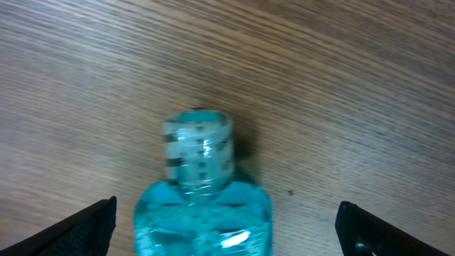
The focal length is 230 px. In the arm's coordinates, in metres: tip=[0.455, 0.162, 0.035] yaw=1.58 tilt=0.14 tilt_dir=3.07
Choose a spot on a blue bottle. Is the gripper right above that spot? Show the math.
Blue bottle: pixel (202, 212)
Going straight down, the gripper lands at: (224, 197)
Gap right in the picture ≈ -0.009 m
Gap up in the picture ≈ -0.005 m
Picture right, in the arm's axes = (cos(yaw), sin(yaw)) = (cos(1.58), sin(1.58)) = (-0.009, 1.000)
Picture up, in the arm's axes = (-sin(yaw), cos(yaw)) = (-1.000, -0.009)
Move = gap right × picture right + gap up × picture up = -0.009 × (-0.009, 1.000) + (-0.005) × (-1.000, -0.009) = (0.005, -0.009) m
Goal = tip + move = (0.455, 0.162) + (0.005, -0.009) = (0.460, 0.153) m
Length of the move = √(0.005² + (-0.009)²) = 0.010 m
Lined up (within 0.02 m)? 0.010 < 0.02, so yes
